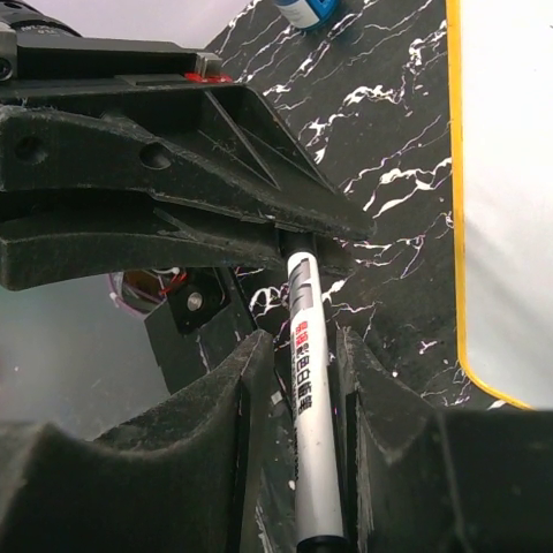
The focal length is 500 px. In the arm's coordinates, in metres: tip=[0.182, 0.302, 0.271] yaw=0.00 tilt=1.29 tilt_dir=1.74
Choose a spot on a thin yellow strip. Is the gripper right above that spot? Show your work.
Thin yellow strip: at (457, 115)
Going straight down, the gripper lands at: (301, 340)
Offset right in the picture ≈ 0.039 m
Offset up in the picture ≈ 0.120 m
Picture right, in the arm's axes = (cos(yaw), sin(yaw)) = (cos(0.00), sin(0.00)) = (1.000, 0.000)
Picture up, in the arm's axes = (-sin(yaw), cos(yaw)) = (0.000, 1.000)
Move = offset right · picture right + offset up · picture up = 0.039 · (1.000, 0.000) + 0.120 · (0.000, 1.000) = (0.039, 0.120) m
New position = tip + move = (0.182, 0.302) + (0.039, 0.120) = (0.221, 0.422) m
Distance to move = √(0.039² + 0.120²) = 0.126 m
Lined up (within 0.02 m)? 0.126 ≥ 0.02, so no
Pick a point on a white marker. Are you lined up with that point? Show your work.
White marker: at (318, 492)
Going straight down, the gripper lands at: (301, 340)
Offset right in the picture ≈ 0.024 m
Offset up in the picture ≈ -0.041 m
Picture right, in the arm's axes = (cos(yaw), sin(yaw)) = (cos(0.00), sin(0.00)) = (1.000, 0.000)
Picture up, in the arm's axes = (-sin(yaw), cos(yaw)) = (0.000, 1.000)
Move = offset right · picture right + offset up · picture up = 0.024 · (1.000, 0.000) + (-0.041) · (0.000, 1.000) = (0.024, -0.041) m
New position = tip + move = (0.182, 0.302) + (0.024, -0.041) = (0.206, 0.261) m
Distance to move = √(0.024² + (-0.041)²) = 0.048 m
Lined up (within 0.02 m)? 0.048 ≥ 0.02, so no
